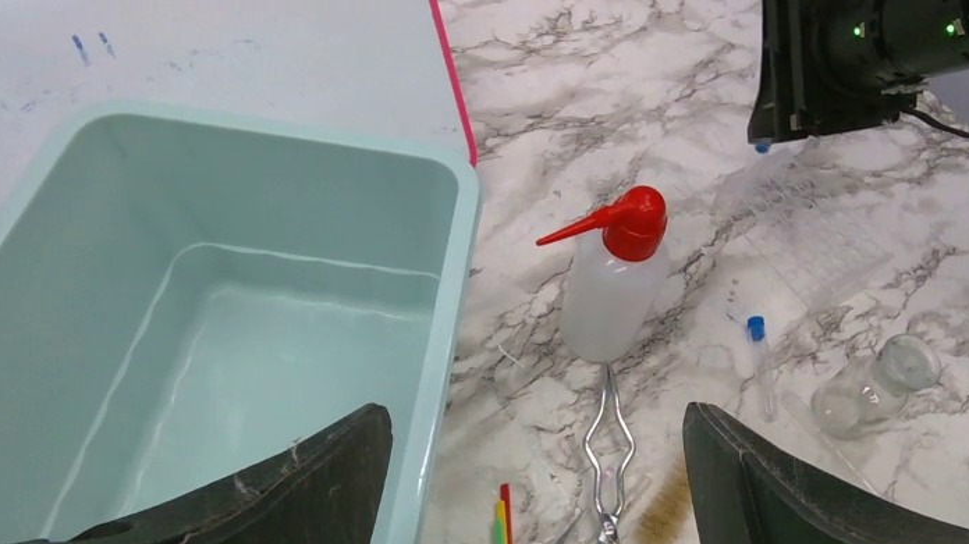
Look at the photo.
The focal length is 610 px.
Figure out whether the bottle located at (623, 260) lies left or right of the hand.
Right.
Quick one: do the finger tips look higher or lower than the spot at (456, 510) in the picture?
Higher.
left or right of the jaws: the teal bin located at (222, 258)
Left.
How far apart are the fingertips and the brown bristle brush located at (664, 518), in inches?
10.5 inches.
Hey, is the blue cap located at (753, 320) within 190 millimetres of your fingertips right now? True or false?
False.
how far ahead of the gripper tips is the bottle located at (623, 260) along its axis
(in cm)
18.0 centimetres.
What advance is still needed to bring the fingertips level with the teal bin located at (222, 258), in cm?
22.0 centimetres.
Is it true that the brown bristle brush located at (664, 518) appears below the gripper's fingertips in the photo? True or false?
True.
